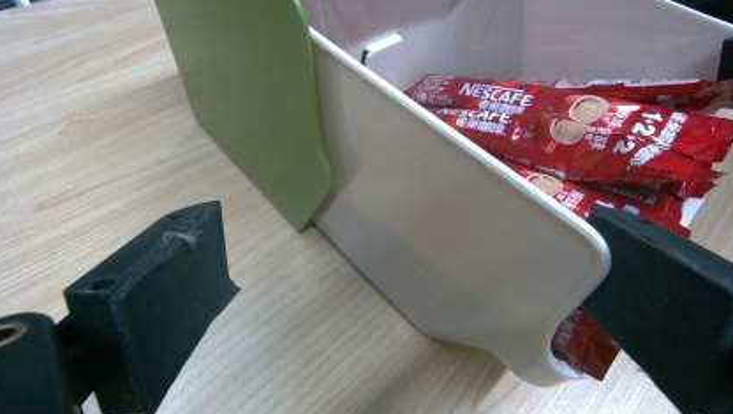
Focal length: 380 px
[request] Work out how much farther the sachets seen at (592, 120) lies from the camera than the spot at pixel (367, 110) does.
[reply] 4.9 centimeters more distance.
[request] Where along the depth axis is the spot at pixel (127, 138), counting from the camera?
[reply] It's roughly 24.6 centimeters from the lens.
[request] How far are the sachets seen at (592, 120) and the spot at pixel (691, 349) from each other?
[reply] Around 11.4 centimeters.
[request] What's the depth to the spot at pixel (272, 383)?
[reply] 16.1 centimeters.
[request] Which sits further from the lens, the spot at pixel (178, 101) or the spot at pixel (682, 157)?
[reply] The farther one is the spot at pixel (178, 101).
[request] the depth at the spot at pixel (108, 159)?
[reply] Estimated at 23.4 centimeters.
